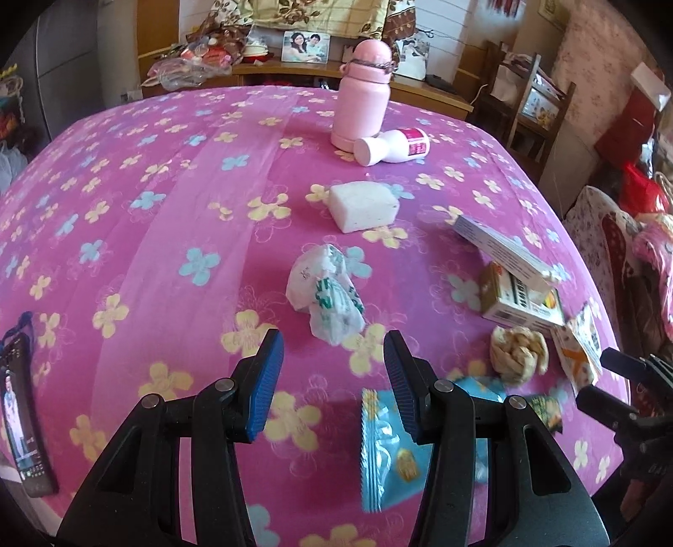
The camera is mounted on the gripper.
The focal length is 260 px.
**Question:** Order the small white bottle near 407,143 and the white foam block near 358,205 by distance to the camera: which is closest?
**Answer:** The white foam block is nearer.

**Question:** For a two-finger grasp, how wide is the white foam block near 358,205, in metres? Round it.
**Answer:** Probably around 0.06 metres.

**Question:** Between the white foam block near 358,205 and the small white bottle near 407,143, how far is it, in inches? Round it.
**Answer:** Best guess: 6 inches.

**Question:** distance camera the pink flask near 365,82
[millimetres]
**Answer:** The depth is 256 millimetres.

